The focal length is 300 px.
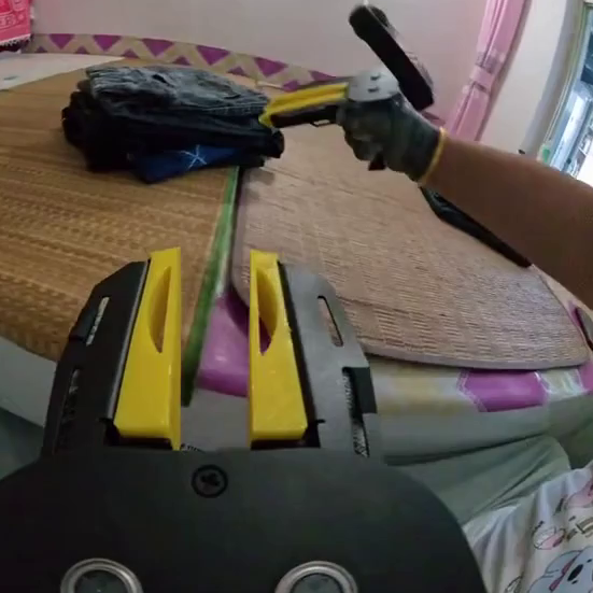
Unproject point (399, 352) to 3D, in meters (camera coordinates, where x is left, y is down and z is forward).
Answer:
(-0.145, 0.079, 0.419)

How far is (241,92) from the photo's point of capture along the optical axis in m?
0.56

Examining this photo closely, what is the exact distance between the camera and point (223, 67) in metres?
1.78

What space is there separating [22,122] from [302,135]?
3.084 ft

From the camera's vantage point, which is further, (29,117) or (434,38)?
(434,38)

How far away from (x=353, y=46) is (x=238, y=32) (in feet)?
2.86

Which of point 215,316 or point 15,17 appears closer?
point 215,316

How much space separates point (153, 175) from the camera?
461 mm

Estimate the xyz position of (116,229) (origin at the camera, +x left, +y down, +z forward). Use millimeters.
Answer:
(241, -87, 352)

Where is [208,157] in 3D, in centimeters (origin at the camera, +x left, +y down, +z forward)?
(16.9, -27.6, 54.2)

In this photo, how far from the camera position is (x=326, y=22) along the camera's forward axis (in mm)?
1638

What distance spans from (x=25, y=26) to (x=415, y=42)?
10.369 feet

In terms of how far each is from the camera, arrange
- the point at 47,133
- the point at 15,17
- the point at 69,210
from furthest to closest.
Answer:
the point at 15,17, the point at 47,133, the point at 69,210

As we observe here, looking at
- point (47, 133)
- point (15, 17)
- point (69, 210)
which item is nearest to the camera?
point (69, 210)

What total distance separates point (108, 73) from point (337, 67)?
2.09 m

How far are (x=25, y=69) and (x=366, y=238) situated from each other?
195.7 cm

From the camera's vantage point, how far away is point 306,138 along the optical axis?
1.00 m

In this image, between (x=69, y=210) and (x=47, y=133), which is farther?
(x=47, y=133)

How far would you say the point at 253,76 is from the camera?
6.144ft

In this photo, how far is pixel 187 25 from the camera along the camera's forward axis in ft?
4.98

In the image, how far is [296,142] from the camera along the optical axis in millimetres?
925

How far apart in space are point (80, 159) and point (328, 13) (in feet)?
7.25

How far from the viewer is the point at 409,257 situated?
2.026 feet
